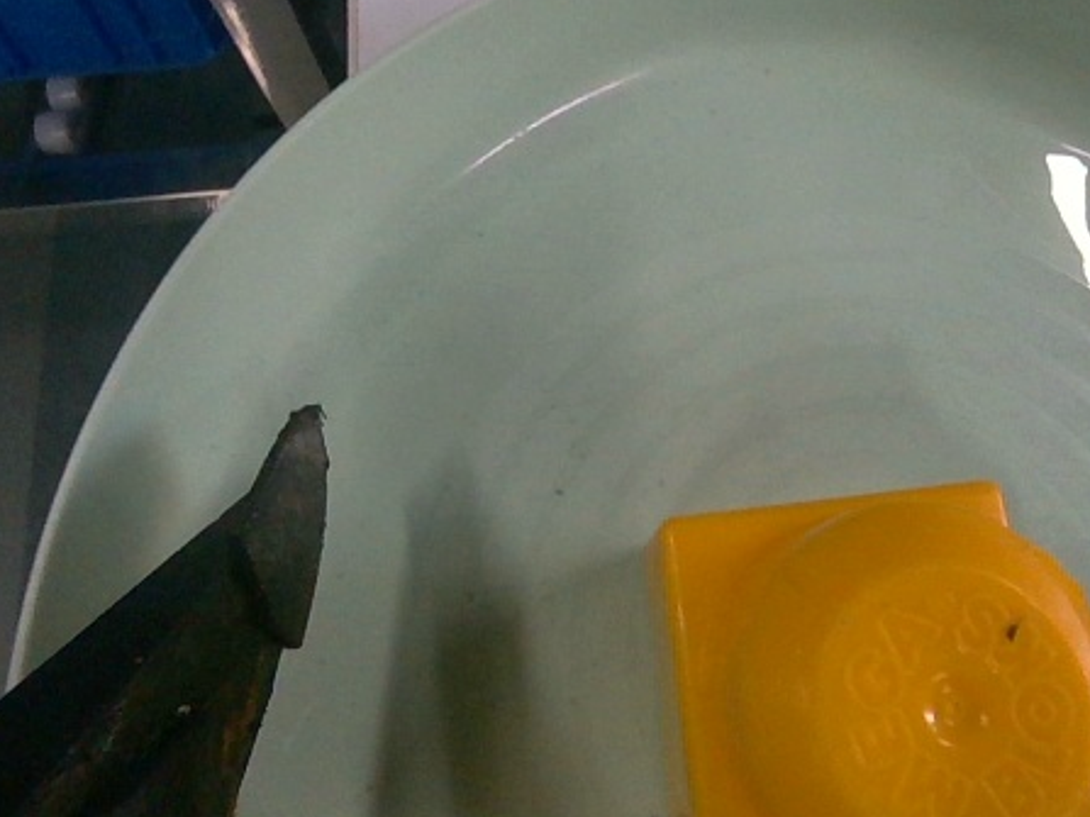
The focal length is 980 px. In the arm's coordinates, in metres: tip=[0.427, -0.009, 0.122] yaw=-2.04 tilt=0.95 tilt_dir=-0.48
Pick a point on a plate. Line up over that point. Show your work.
Plate: at (796, 206)
Where the gripper would land: (716, 519)
Offset right in the image ~ 0.017 m
Offset up in the image ~ 0.049 m
Image right, in the arm's axes = (cos(yaw), sin(yaw)) = (cos(-2.04), sin(-2.04)) = (-0.452, -0.892)
Image up, in the arm's axes = (-sin(yaw), cos(yaw)) = (0.892, -0.452)
Move = offset right * image right + offset up * image up = 0.017 * (-0.452, -0.892) + 0.049 * (0.892, -0.452) = (0.036, -0.037) m
New position = tip + move = (0.427, -0.009) + (0.036, -0.037) = (0.463, -0.046) m
Length of the move = sqrt(0.036**2 + (-0.037)**2) = 0.052 m
Already lined up (within 0.02 m)? 0.052 >= 0.02, so no
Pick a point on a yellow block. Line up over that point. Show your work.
Yellow block: at (898, 688)
Where the gripper would land: (716, 519)
Offset right in the image ~ 0.012 m
Offset up in the image ~ -0.017 m
Image right, in the arm's axes = (cos(yaw), sin(yaw)) = (cos(-2.04), sin(-2.04)) = (-0.452, -0.892)
Image up, in the arm's axes = (-sin(yaw), cos(yaw)) = (0.892, -0.452)
Move = offset right * image right + offset up * image up = 0.012 * (-0.452, -0.892) + (-0.017) * (0.892, -0.452) = (-0.021, -0.003) m
New position = tip + move = (0.427, -0.009) + (-0.021, -0.003) = (0.406, -0.012) m
Length of the move = sqrt((-0.021)**2 + (-0.003)**2) = 0.021 m
Already lined up (within 0.02 m)? 0.021 >= 0.02, so no
